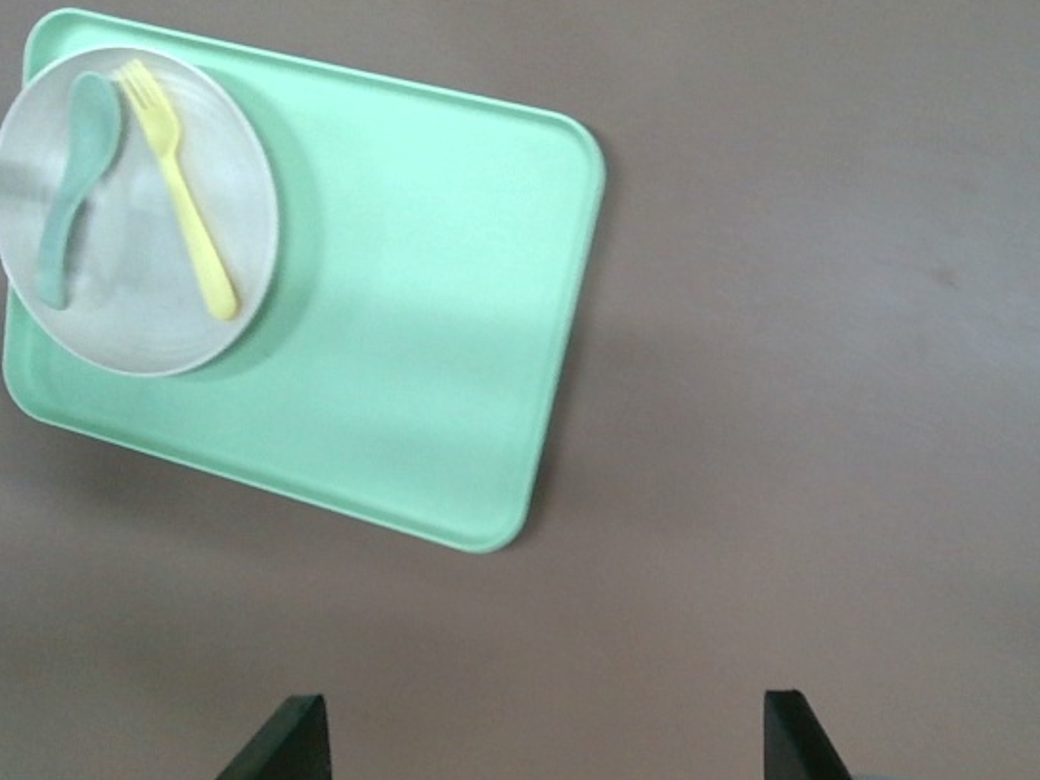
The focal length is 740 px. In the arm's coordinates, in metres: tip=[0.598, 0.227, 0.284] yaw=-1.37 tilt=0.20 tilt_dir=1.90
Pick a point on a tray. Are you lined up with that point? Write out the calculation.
Tray: pixel (420, 298)
Where the gripper would land: (669, 467)
Error right in the image ~ -0.150 m
Error up in the image ~ 0.104 m
Image right, in the arm's axes = (cos(yaw), sin(yaw)) = (cos(-1.37), sin(-1.37)) = (0.199, -0.980)
Image up, in the arm's axes = (-sin(yaw), cos(yaw)) = (0.980, 0.199)
Move = error right * image right + error up * image up = -0.150 * (0.199, -0.980) + 0.104 * (0.980, 0.199) = (0.072, 0.168) m
New position = tip + move = (0.598, 0.227) + (0.072, 0.168) = (0.670, 0.395) m
Length of the move = sqrt(0.072**2 + 0.168**2) = 0.183 m
Lined up (within 0.02 m)? 0.183 >= 0.02, so no
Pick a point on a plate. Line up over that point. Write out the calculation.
Plate: pixel (142, 319)
Where the gripper would land: (669, 467)
Error right in the image ~ -0.342 m
Error up in the image ~ 0.095 m
Image right, in the arm's axes = (cos(yaw), sin(yaw)) = (cos(-1.37), sin(-1.37)) = (0.199, -0.980)
Image up, in the arm's axes = (-sin(yaw), cos(yaw)) = (0.980, 0.199)
Move = error right * image right + error up * image up = -0.342 * (0.199, -0.980) + 0.095 * (0.980, 0.199) = (0.025, 0.354) m
New position = tip + move = (0.598, 0.227) + (0.025, 0.354) = (0.623, 0.581) m
Length of the move = sqrt(0.025**2 + 0.354**2) = 0.355 m
Lined up already (within 0.02 m)? 0.355 >= 0.02, so no
